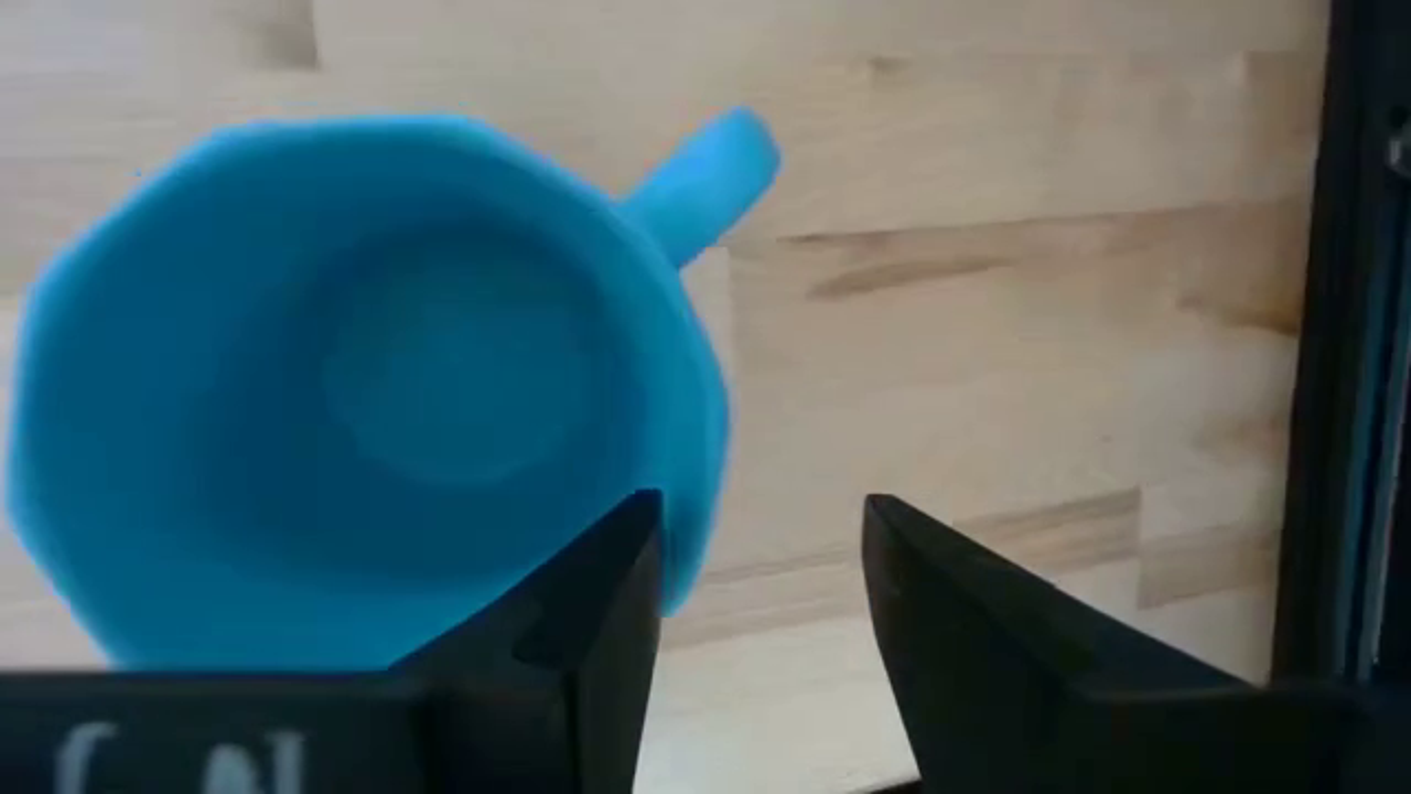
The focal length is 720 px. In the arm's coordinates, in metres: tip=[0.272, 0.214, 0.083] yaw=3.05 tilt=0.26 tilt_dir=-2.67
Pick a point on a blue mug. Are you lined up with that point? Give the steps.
Blue mug: at (362, 398)
Going straight down, the gripper lands at: (665, 386)
Offset right in the picture ≈ -0.081 m
Offset up in the picture ≈ 0.003 m
Picture right, in the arm's axes = (cos(yaw), sin(yaw)) = (cos(3.05), sin(3.05)) = (-0.996, 0.091)
Picture up, in the arm's axes = (-sin(yaw), cos(yaw)) = (-0.091, -0.996)
Move = offset right × picture right + offset up × picture up = -0.081 × (-0.996, 0.091) + 0.003 × (-0.091, -0.996) = (0.080, -0.010) m
Goal = tip + move = (0.272, 0.214) + (0.080, -0.010) = (0.352, 0.204) m
Distance to move = √(0.080² + (-0.010)²) = 0.081 m
Lined up (within 0.02 m)? 0.081 ≥ 0.02, so no
